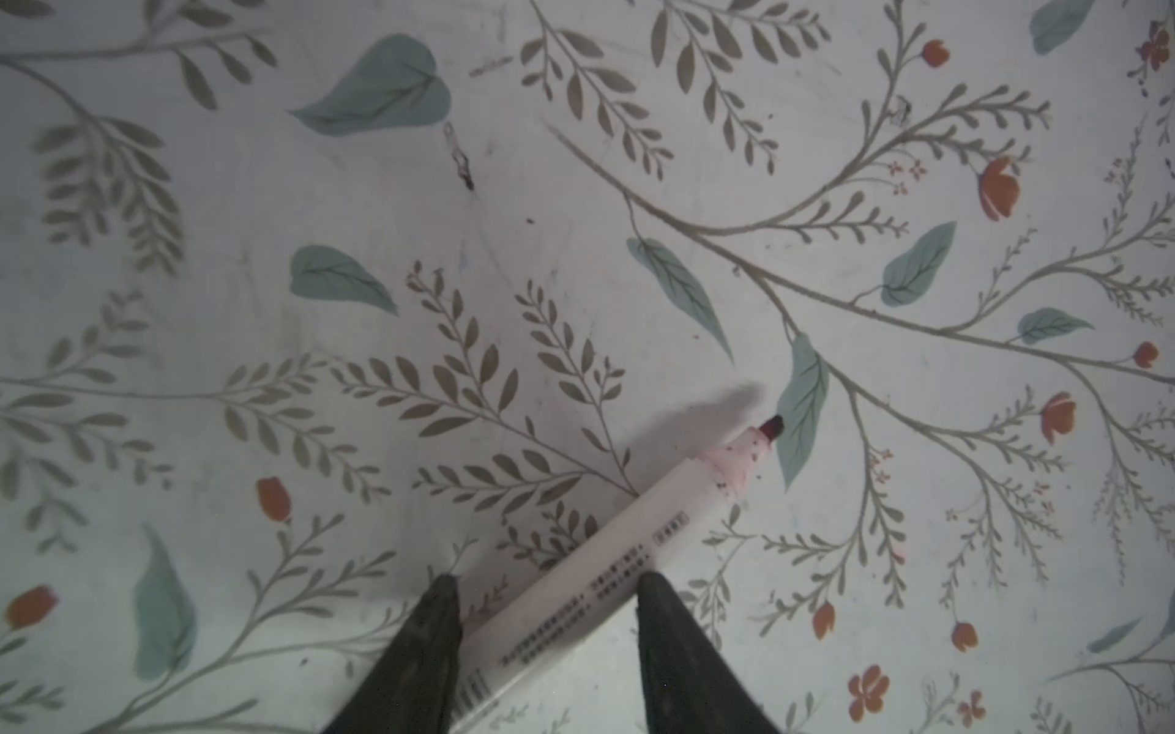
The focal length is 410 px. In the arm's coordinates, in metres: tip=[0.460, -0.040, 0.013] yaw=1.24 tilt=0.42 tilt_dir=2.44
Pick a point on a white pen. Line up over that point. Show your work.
White pen: at (604, 558)
Where the gripper would land: (549, 600)
Gap right in the image ≈ 0.012 m
Gap up in the image ≈ 0.011 m
Image right, in the arm's axes = (cos(yaw), sin(yaw)) = (cos(1.24), sin(1.24)) = (0.325, 0.946)
Image up, in the arm's axes = (-sin(yaw), cos(yaw)) = (-0.946, 0.325)
Move = gap right × image right + gap up × image up = 0.012 × (0.325, 0.946) + 0.011 × (-0.946, 0.325) = (-0.007, 0.015) m
Target = tip + move = (0.460, -0.040) + (-0.007, 0.015) = (0.453, -0.025) m
Distance to move = √((-0.007)² + 0.015²) = 0.017 m
Lined up to begin with (within 0.02 m)? 0.017 < 0.02, so yes
